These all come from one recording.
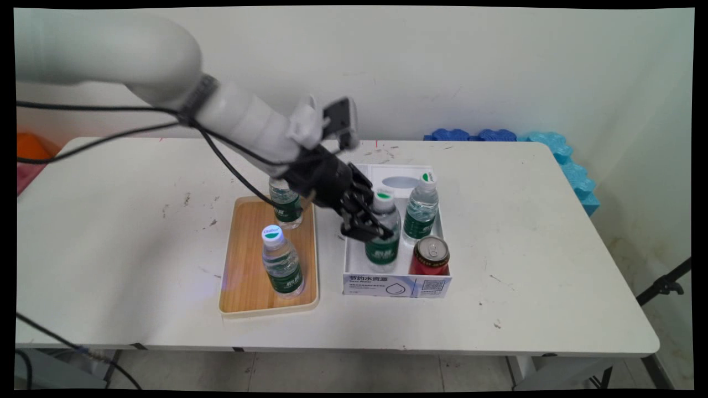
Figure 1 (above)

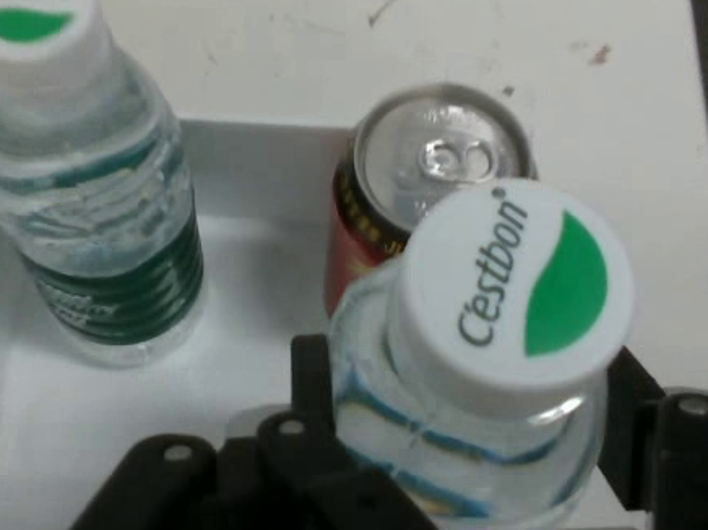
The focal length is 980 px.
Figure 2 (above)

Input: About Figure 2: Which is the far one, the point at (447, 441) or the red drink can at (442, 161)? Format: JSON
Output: {"answer": "red drink can at (442, 161)"}
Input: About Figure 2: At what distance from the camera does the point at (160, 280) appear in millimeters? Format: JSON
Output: {"answer_mm": 317}
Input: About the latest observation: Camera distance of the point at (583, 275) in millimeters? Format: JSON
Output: {"answer_mm": 152}
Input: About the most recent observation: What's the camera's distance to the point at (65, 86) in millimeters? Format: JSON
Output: {"answer_mm": 231}
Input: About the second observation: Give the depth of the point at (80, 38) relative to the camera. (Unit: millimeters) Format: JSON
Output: {"answer_mm": 222}
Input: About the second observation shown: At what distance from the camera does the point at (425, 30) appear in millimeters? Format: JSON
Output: {"answer_mm": 463}
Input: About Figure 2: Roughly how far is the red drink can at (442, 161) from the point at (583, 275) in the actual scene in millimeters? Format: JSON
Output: {"answer_mm": 148}
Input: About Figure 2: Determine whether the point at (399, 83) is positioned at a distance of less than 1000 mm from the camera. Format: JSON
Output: {"answer": true}
